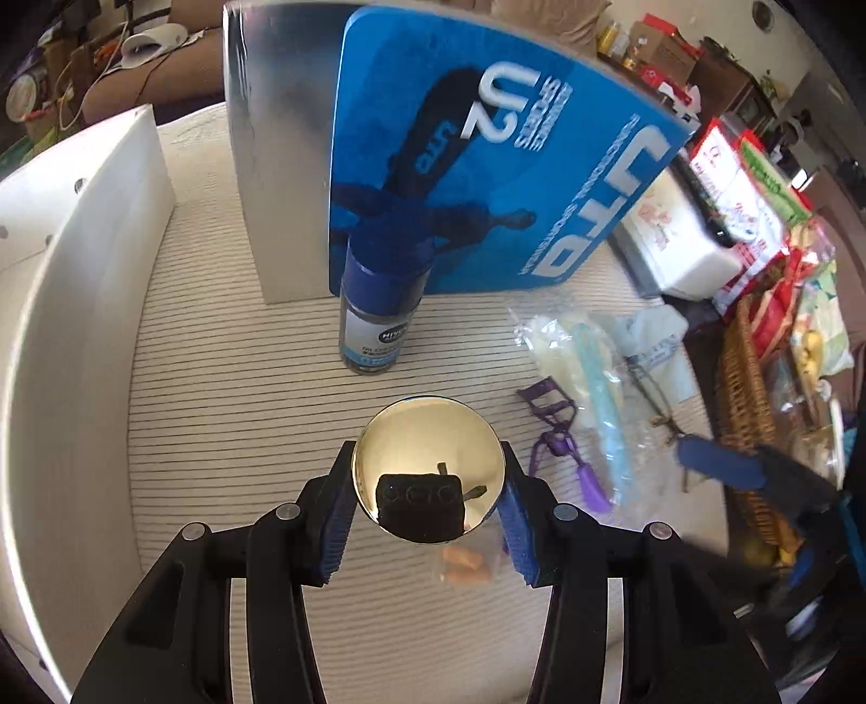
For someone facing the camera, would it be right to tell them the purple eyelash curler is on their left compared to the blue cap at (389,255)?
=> yes
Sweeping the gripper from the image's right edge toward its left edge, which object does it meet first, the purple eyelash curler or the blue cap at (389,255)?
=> the purple eyelash curler
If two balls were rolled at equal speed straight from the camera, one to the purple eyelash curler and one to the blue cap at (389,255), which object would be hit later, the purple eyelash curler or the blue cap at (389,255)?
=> the purple eyelash curler
